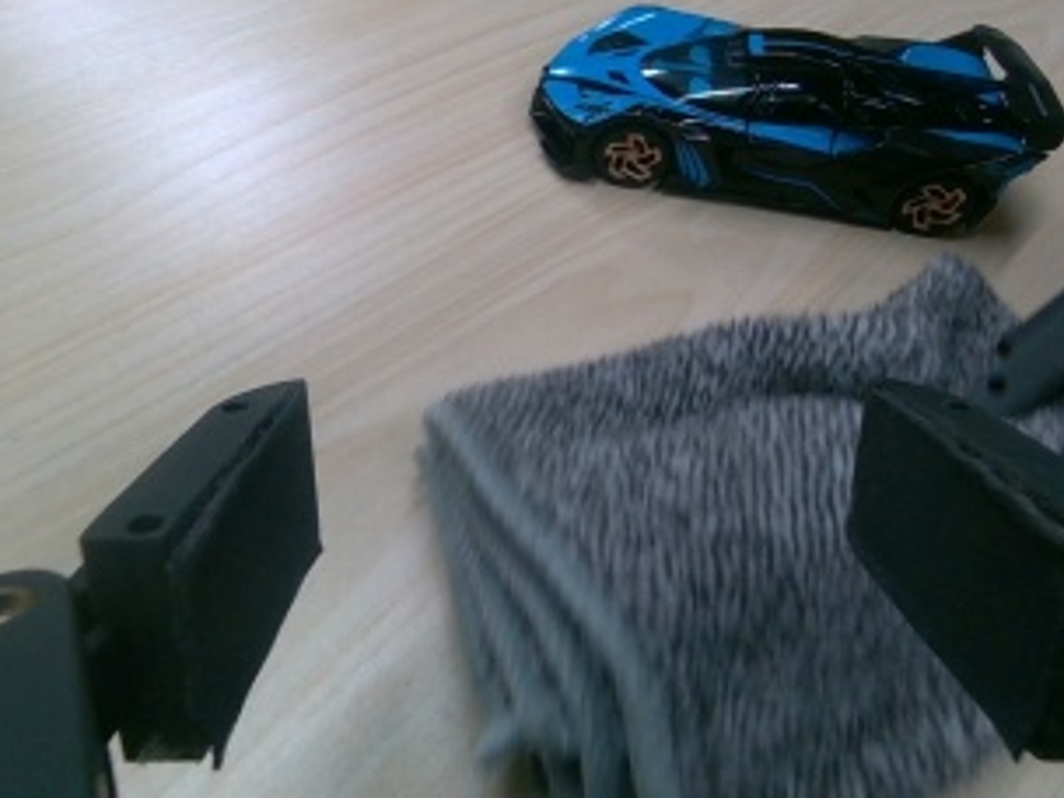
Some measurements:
Turned upside down by a half turn, would the image show the car at pixel [876, 131] in its right half?
Answer:
no
When the car at pixel [876, 131] is dragged toward the photo's centre, which side of it trails, left or right?
Answer:
right
If the grey knobbly cloth at pixel [701, 663] were slid straight up to the top edge of the photo, would it still be in the right half?
Answer:
yes
